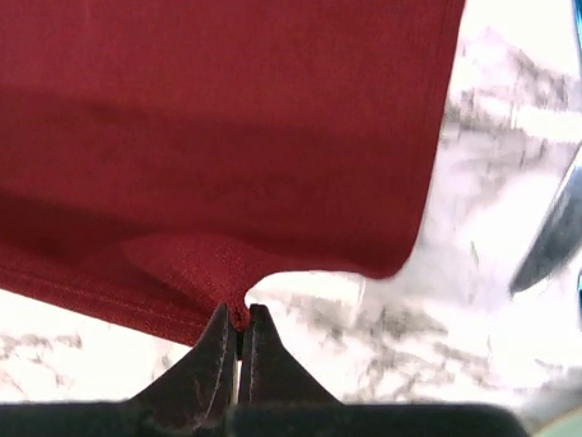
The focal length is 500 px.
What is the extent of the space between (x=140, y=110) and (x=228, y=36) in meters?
0.079

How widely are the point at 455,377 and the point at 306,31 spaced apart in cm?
22.0

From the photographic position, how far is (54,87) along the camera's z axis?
0.365 m

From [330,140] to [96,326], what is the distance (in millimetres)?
242

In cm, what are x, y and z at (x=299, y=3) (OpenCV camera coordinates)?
(0.5, -12.3, 29.5)

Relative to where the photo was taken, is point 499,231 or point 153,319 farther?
point 499,231

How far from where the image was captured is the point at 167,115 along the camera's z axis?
33.4cm

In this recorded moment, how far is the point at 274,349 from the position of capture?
0.104 m

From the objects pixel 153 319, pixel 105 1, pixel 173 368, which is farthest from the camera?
pixel 105 1

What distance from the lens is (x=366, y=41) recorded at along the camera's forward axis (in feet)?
0.934

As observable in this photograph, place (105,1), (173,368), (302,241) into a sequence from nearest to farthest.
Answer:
(173,368), (302,241), (105,1)

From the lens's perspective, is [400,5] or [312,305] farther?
[312,305]

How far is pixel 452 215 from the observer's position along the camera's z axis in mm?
283

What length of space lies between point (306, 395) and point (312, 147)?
0.232 meters

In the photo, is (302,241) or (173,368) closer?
(173,368)

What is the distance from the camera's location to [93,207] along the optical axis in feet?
1.177

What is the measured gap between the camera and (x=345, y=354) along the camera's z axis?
31.6cm

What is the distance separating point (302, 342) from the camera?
1.069 feet

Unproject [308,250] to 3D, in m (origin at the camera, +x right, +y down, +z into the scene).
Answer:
(0.011, 0.020, 0.307)

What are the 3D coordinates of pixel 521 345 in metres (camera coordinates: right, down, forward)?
(0.128, 0.071, 0.278)

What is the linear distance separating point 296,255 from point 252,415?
0.904 ft

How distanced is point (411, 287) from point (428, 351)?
1.57 inches

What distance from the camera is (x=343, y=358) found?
31.7cm
